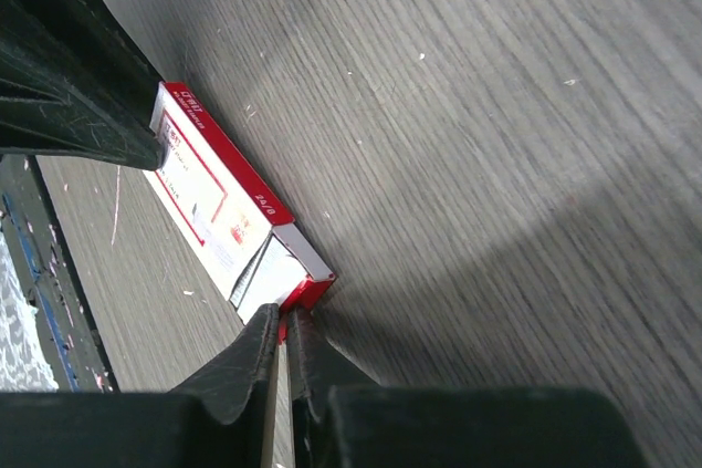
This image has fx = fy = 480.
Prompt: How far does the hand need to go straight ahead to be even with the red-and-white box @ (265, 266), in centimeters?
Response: ~0.9 centimeters

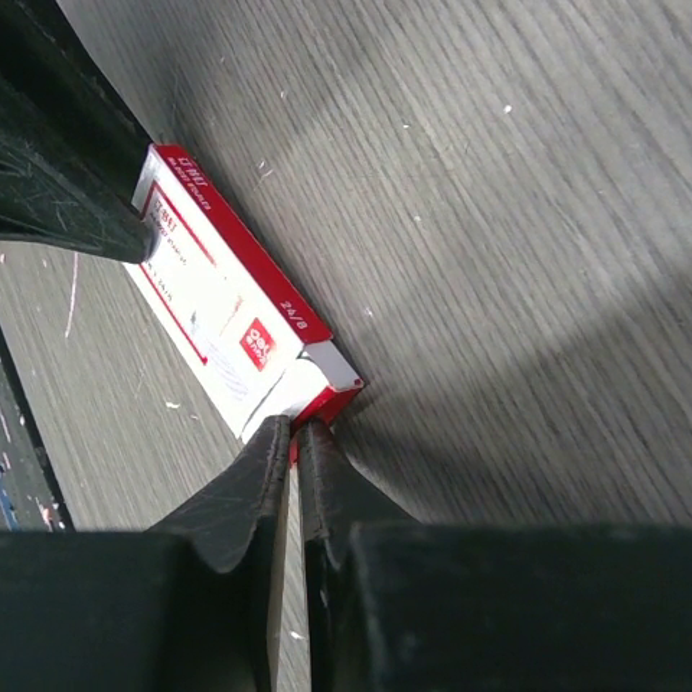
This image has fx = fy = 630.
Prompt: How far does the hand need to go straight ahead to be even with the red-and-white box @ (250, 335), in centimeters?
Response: ~1.6 centimeters

